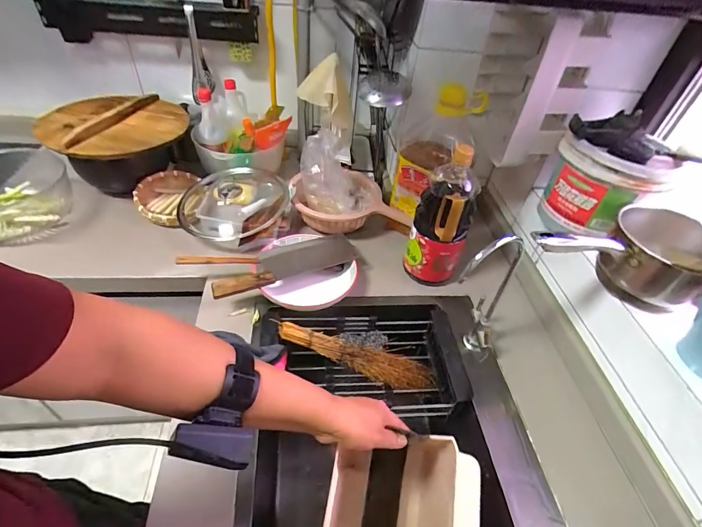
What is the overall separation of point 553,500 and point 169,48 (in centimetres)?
122.4

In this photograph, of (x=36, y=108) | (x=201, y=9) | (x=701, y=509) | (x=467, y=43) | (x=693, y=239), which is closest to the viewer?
(x=701, y=509)

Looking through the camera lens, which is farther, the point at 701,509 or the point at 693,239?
the point at 693,239

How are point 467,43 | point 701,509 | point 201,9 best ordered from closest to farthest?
point 701,509 < point 467,43 < point 201,9

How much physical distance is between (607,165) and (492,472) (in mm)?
524

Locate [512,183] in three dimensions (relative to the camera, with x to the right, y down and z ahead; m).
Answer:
(0.343, -0.169, 0.792)

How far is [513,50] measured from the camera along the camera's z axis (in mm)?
761

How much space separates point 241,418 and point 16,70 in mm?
1252

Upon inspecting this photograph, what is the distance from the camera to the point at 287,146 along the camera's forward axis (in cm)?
115.6

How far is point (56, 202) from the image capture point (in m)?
0.82

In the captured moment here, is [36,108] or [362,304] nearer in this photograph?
[362,304]

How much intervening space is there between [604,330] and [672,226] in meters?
0.19

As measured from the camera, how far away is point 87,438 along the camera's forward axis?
4.225ft

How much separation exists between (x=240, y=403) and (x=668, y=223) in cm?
67.7

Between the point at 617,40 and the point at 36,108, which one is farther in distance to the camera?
the point at 36,108

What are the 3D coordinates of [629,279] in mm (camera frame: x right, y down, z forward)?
(431, 24, 576)

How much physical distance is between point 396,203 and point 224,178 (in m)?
0.41

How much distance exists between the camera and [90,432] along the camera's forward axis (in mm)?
1289

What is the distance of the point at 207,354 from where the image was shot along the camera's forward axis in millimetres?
352

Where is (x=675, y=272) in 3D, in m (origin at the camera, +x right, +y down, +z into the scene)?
(0.471, 0.013, 0.541)

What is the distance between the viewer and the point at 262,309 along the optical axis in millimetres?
727

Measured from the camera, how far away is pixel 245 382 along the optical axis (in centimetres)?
36.1

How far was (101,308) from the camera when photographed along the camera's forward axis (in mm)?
318
